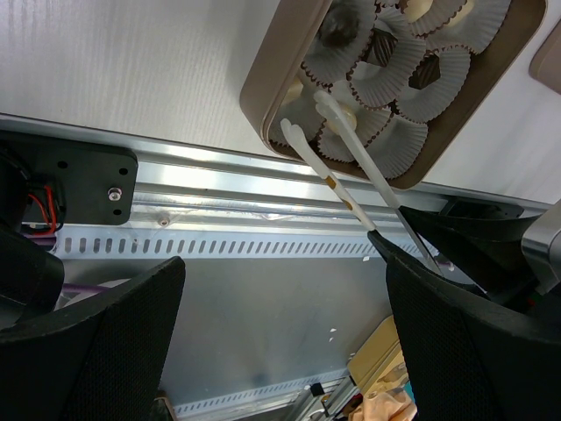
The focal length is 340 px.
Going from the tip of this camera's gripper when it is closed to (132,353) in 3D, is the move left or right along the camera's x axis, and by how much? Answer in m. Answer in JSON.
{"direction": "left", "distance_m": 0.043}

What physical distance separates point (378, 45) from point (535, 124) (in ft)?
1.035

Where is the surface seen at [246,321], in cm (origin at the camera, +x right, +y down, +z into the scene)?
(-5.5, 15.3, 48.3)

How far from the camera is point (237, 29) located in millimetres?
242

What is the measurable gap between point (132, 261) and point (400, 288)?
285mm

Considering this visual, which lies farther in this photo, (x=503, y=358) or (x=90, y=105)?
(x=90, y=105)

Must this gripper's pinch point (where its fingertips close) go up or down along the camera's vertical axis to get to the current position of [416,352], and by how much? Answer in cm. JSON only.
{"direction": "down", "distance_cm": 2.7}

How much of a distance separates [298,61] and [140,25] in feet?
0.344

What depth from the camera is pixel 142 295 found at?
0.347ft

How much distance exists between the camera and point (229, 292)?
0.426 meters

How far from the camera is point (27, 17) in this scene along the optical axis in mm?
195

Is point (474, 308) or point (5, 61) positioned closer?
point (474, 308)

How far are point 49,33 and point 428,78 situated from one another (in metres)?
0.294

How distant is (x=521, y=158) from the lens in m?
0.495

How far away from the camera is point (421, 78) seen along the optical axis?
0.310 m

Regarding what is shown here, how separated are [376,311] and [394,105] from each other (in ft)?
1.426

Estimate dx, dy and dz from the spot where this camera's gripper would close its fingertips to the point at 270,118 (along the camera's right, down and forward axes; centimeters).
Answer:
(-0.9, -8.2, 8.3)

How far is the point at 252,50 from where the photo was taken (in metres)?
0.255

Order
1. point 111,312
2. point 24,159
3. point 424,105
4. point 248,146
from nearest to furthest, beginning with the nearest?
point 111,312, point 24,159, point 248,146, point 424,105

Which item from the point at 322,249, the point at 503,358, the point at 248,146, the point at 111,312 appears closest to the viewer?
the point at 503,358

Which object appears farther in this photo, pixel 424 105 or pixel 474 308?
pixel 424 105

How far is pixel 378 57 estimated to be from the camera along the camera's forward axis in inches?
11.03

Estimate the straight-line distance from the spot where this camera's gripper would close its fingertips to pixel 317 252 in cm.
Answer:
29.9

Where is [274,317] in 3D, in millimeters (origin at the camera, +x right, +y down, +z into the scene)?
(-16, 154, 505)

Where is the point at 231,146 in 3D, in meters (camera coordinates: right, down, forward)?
(-0.047, -0.058, 0.301)

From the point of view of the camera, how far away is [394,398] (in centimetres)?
102.0

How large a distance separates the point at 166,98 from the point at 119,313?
20.2cm
